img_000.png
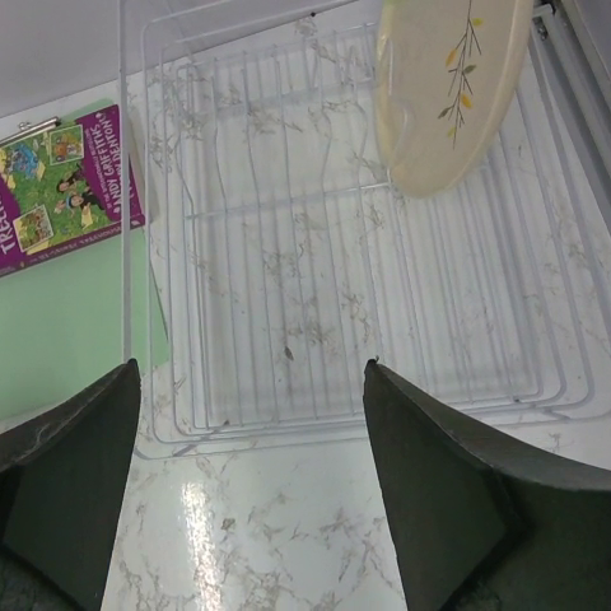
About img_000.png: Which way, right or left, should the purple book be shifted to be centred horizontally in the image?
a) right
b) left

a

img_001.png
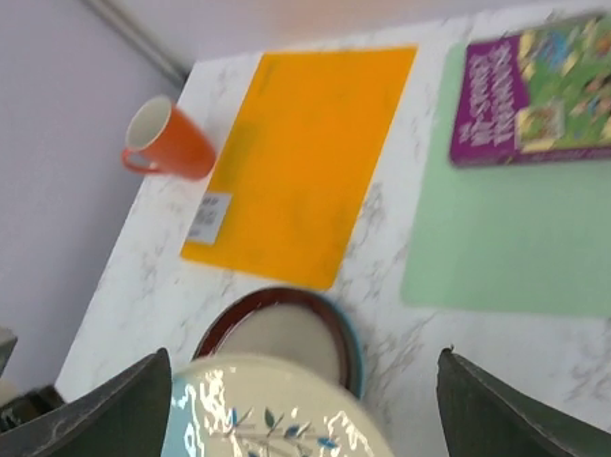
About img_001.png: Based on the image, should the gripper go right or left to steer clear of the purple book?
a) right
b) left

b

